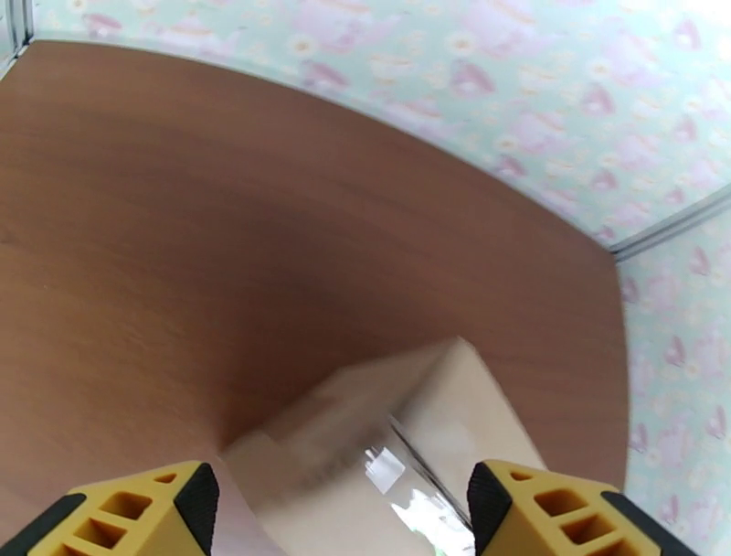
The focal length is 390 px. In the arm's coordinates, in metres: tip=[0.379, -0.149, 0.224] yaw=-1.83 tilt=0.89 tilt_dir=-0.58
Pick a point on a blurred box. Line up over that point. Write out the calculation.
Blurred box: pixel (429, 411)
Going straight down, the gripper lands at: (248, 439)
Offset right in the picture ≈ 0.061 m
Offset up in the picture ≈ 0.019 m
Picture right, in the arm's axes = (cos(yaw), sin(yaw)) = (cos(-1.83), sin(-1.83)) = (-0.256, -0.967)
Picture up, in the arm's axes = (-sin(yaw), cos(yaw)) = (0.967, -0.256)
Move = offset right × picture right + offset up × picture up = 0.061 × (-0.256, -0.967) + 0.019 × (0.967, -0.256) = (0.003, -0.064) m
Goal = tip + move = (0.379, -0.149) + (0.003, -0.064) = (0.382, -0.213) m
Distance to move = √(0.003² + (-0.064)²) = 0.064 m
Lined up before moving (within 0.02 m)? 0.064 ≥ 0.02, so no
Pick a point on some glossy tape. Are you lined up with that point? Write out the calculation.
Glossy tape: pixel (402, 466)
Going straight down, the gripper lands at: (248, 439)
Offset right in the picture ≈ 0.049 m
Offset up in the picture ≈ -0.006 m
Picture right, in the arm's axes = (cos(yaw), sin(yaw)) = (cos(-1.83), sin(-1.83)) = (-0.256, -0.967)
Picture up, in the arm's axes = (-sin(yaw), cos(yaw)) = (0.967, -0.256)
Move = offset right × picture right + offset up × picture up = 0.049 × (-0.256, -0.967) + (-0.006) × (0.967, -0.256) = (-0.018, -0.046) m
Goal = tip + move = (0.379, -0.149) + (-0.018, -0.046) = (0.361, -0.195) m
Distance to move = √((-0.018)² + (-0.046)²) = 0.049 m
Lined up (within 0.02 m)? 0.049 ≥ 0.02, so no
